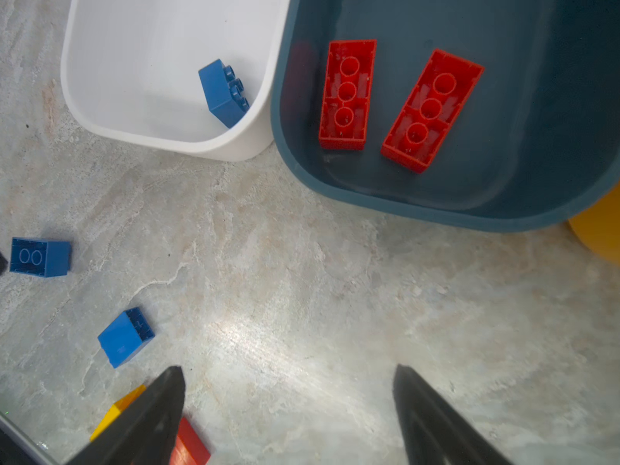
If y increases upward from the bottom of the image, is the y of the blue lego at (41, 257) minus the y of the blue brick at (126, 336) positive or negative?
positive
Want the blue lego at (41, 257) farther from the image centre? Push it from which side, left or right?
right
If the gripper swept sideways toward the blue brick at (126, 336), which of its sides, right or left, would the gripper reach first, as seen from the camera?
right
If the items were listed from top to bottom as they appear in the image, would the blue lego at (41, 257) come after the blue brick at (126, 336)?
no
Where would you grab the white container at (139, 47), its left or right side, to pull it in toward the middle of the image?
right
